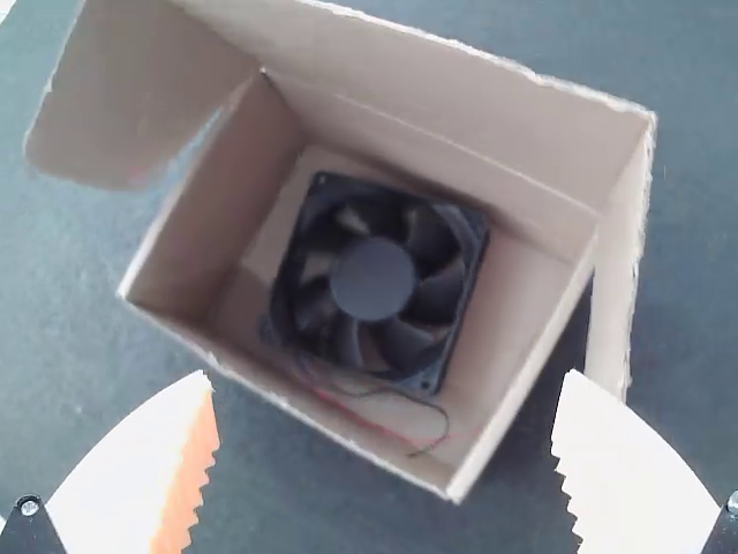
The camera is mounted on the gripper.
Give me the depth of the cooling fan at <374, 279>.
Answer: Somewhere near 30.0 centimetres.
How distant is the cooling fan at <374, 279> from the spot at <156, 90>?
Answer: Approximately 13.5 centimetres.
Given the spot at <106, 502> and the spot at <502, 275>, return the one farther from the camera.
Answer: The spot at <502, 275>.
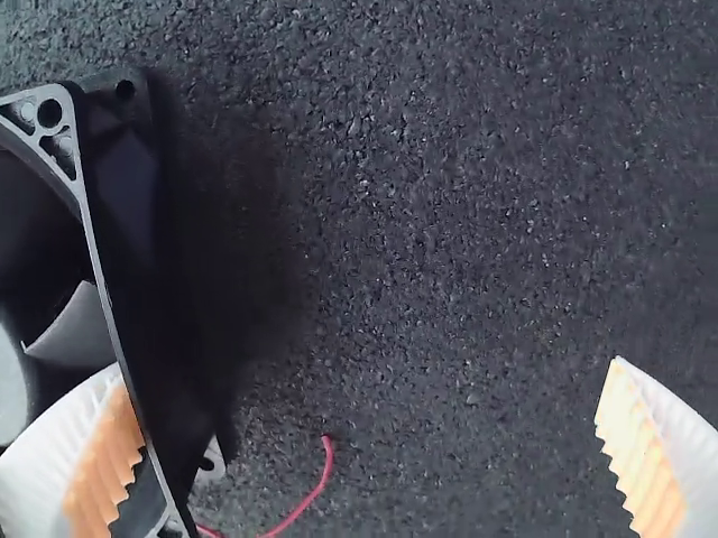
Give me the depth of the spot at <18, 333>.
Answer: Somewhere near 9.3 centimetres.
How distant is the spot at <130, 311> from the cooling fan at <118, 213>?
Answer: Approximately 1.6 centimetres.
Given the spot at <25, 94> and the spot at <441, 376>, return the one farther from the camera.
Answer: The spot at <441, 376>.
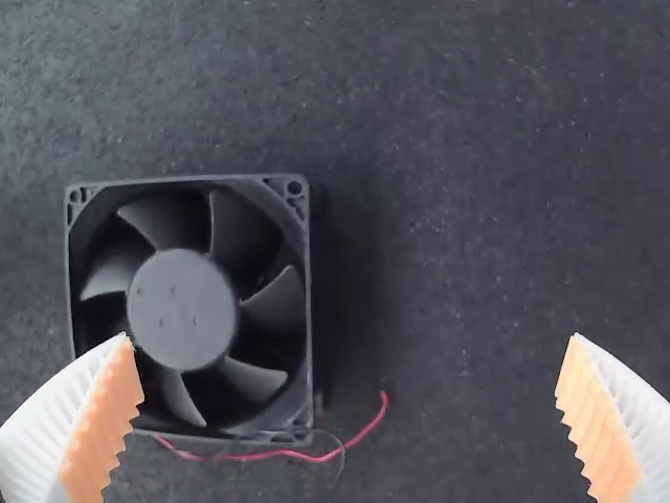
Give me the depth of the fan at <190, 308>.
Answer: Somewhere near 18.8 centimetres.
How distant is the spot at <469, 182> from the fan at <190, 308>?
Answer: Approximately 11.2 centimetres.
